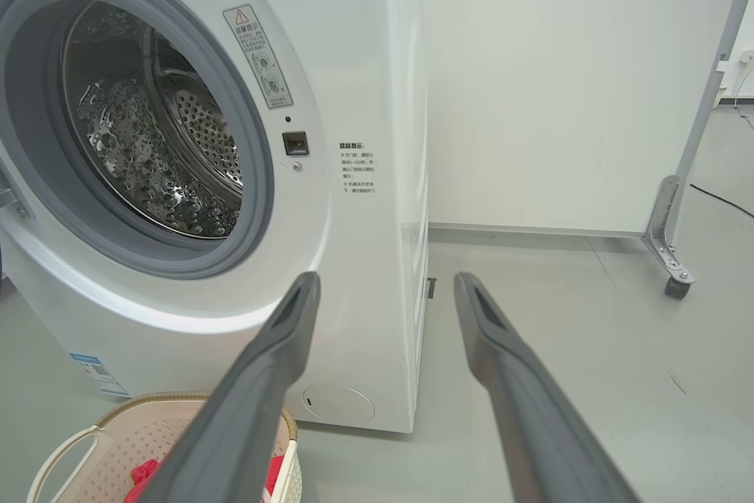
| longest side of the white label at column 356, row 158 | 5 cm |
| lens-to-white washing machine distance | 75 cm |
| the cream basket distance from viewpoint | 48 cm |
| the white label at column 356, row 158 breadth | 3 cm |
